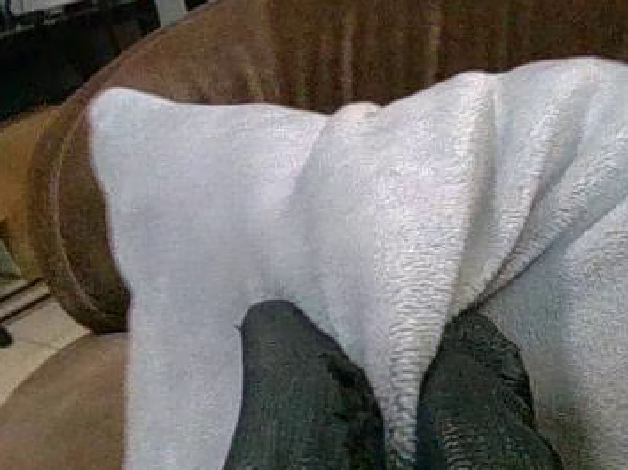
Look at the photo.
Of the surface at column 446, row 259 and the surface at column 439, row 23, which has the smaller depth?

the surface at column 446, row 259

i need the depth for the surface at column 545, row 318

3.7 in

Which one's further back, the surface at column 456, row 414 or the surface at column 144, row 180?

the surface at column 144, row 180

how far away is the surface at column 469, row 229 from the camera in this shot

3.5 in

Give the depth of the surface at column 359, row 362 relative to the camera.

3.0 in

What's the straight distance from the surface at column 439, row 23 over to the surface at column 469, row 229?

27.0 in

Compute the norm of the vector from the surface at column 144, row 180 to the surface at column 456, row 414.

3.9 in

